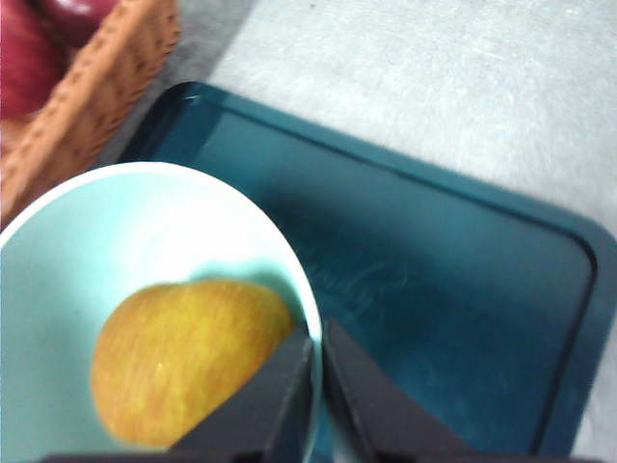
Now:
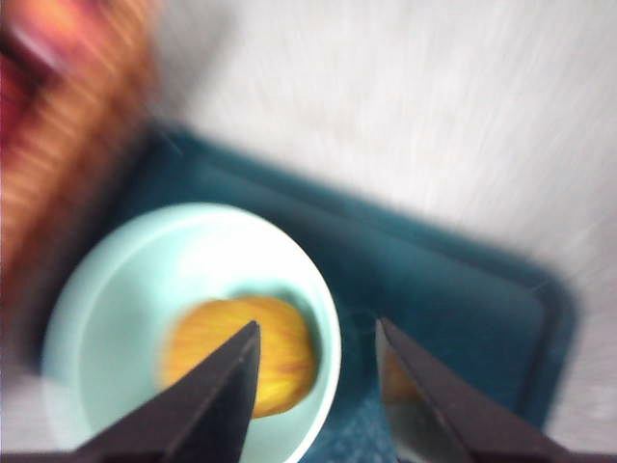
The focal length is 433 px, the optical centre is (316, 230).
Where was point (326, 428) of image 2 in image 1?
hidden
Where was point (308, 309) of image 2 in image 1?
moved
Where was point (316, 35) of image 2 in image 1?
out of view
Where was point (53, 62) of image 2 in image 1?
[77, 15]
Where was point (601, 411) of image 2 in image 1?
out of view
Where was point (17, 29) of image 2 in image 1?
out of view
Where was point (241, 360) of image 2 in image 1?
on the gripper
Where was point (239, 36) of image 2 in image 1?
out of view
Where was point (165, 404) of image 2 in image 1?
on the gripper
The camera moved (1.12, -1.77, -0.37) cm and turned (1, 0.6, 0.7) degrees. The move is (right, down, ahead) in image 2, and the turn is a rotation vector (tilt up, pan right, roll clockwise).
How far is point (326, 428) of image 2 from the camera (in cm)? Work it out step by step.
Match in image 1: hidden, so can't triangulate
Depth ~ 20.9 cm
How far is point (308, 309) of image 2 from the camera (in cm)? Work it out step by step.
Match in image 1: it moved, so can't triangulate
Depth ~ 19.6 cm
